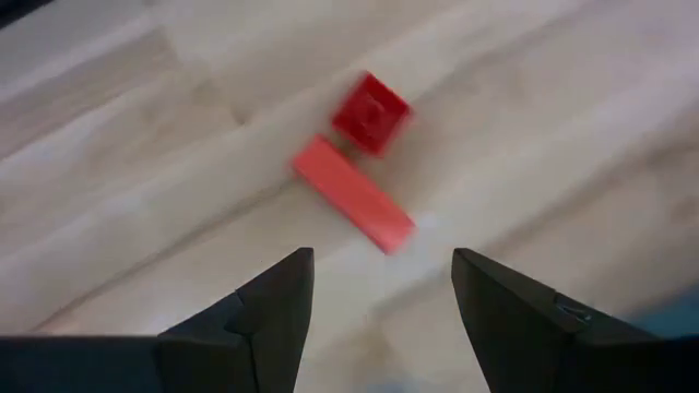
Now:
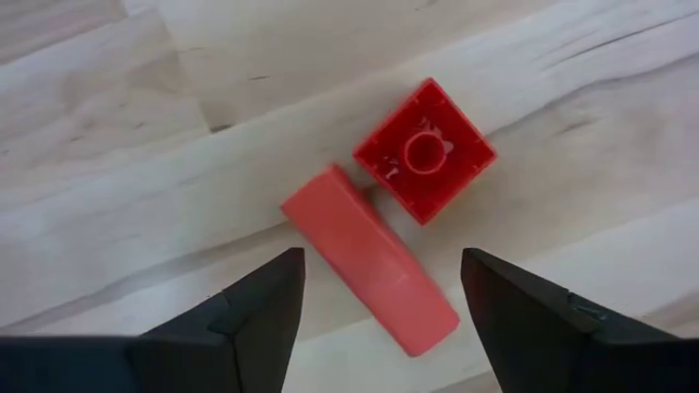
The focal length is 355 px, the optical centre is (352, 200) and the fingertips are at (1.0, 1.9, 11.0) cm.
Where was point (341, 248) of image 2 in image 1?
[331, 184]
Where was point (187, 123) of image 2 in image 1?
[222, 122]
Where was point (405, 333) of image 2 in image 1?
[379, 237]
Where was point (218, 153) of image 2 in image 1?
[245, 138]
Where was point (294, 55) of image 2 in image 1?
[285, 69]
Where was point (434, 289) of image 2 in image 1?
[394, 207]
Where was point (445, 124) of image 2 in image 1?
[381, 97]
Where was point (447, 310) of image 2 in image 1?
[404, 218]
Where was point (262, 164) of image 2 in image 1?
[274, 141]
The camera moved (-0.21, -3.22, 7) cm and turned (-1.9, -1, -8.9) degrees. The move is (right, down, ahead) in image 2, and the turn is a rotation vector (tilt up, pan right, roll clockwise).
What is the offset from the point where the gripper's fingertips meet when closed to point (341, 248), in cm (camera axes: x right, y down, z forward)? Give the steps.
Match in image 1: (331, 184)
Lens distortion: small
Without the rotation = (331, 184) rotated by (1.9, 1, 8.9) degrees = (341, 170)
Shift in y = 170 - 248 = -78 px
Pixels from centre = 170 - 200 = -30 px
Depth = (focal length · move down - pixels from centre · move ahead) / shift = (355 · (-3.22) - (-30) · 7) / (-78) = (-1143.1 - (-210)) / (-78) = -933.1 / (-78) = 12.0 cm
Right of the camera = (x - centre x) · depth / focal length = (341 - 352) · 12.0 / 355 = -0.4 cm
Down from the camera = (y - centre y) · depth / focal length = (248 - 200) · 12.0 / 355 = 1.6 cm
Offset = (right, down, depth) - fingertips = (-0.4, 1.6, 12.0) - (1.0, 1.9, 11.0) = (-1.4, -0.3, 1.0) cm
Between the fingers? maybe
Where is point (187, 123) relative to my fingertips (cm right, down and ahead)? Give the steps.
Match in image 1: (222, 122)
Lens distortion: small
Without the rotation = (222, 122) rotated by (1.9, 1, 8.9) degrees = (242, 91)
Shift in x = 242 - 187 = 55 px
Pixels from centre = 242 - 352 = -110 px
Depth = (focal length · move right - pixels from centre · move ahead) / shift = (355 · (-0.21) - (-110) · 7) / 55 = (-74.55 - (-770)) / 55 = 695.45 / 55 = 12.6 cm
Right of the camera = (x - centre x) · depth / focal length = (187 - 352) · 12.6 / 355 = -5.9 cm
Down from the camera = (y - centre y) · depth / focal length = (123 - 200) · 12.6 / 355 = -2.7 cm
Offset = (right, down, depth) - fingertips = (-5.9, -2.7, 12.6) - (1.0, 1.9, 11.0) = (-6.9, -4.6, 1.6) cm
Between the fingers? no
